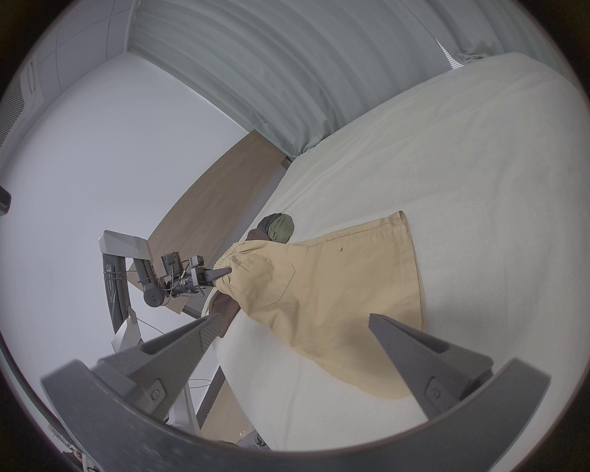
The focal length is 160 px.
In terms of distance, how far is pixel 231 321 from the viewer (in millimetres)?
481

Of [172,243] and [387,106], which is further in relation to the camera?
[172,243]

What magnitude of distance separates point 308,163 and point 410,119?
2.091ft

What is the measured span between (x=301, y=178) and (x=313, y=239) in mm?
533

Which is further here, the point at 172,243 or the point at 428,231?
the point at 172,243

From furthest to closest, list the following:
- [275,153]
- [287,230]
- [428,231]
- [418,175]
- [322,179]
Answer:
[275,153] → [322,179] → [287,230] → [418,175] → [428,231]

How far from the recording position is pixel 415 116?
1.251ft

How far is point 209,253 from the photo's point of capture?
91.6 centimetres

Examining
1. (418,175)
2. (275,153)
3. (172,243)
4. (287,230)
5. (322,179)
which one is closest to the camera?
(418,175)

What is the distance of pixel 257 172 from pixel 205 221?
566 mm

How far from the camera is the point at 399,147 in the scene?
1.184 ft

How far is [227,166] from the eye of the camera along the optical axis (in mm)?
1076

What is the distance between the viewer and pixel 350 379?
0.15 m

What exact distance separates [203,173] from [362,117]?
111.6 cm

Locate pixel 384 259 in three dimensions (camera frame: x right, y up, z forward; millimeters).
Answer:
(147, -36, 235)

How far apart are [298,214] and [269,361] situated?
1.536 ft

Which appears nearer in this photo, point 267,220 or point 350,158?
point 350,158

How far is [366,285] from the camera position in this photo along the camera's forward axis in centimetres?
23.6

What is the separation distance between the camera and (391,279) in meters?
0.21

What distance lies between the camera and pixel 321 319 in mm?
255

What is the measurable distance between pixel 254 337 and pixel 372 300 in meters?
0.30

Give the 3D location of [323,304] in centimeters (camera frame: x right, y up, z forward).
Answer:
(5.4, -12.2, 27.4)

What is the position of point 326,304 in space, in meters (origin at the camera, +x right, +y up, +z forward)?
(0.059, -0.120, 0.269)
